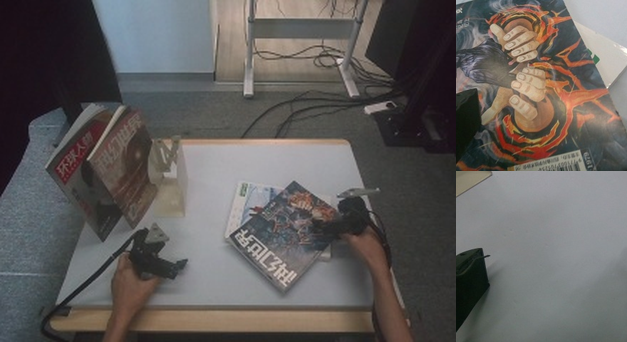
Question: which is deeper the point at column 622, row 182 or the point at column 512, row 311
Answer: The point at column 622, row 182.

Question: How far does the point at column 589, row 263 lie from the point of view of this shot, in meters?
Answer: 0.098 meters.

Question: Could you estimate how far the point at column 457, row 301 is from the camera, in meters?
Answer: 0.065 meters.

